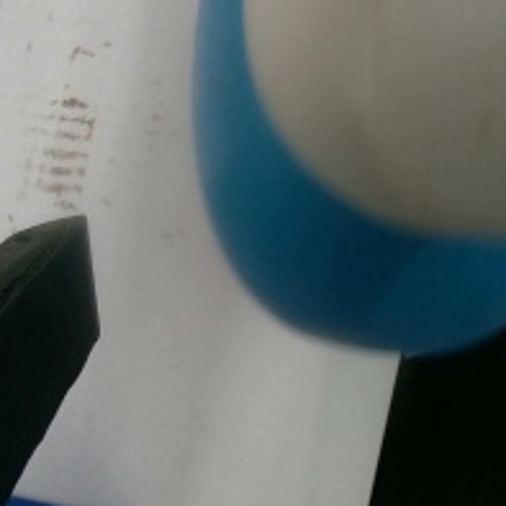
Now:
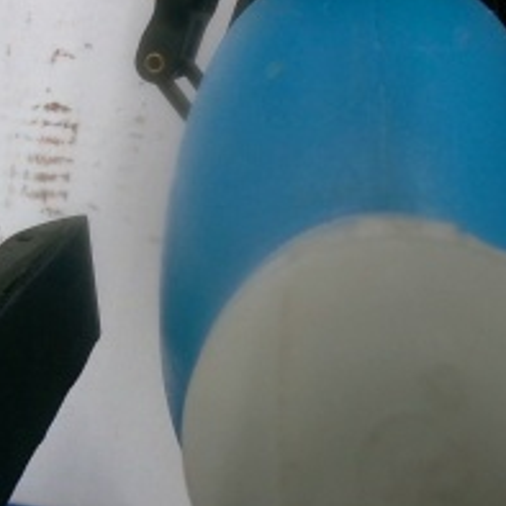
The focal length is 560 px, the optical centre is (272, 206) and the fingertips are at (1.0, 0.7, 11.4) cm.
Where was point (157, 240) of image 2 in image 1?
[171, 234]
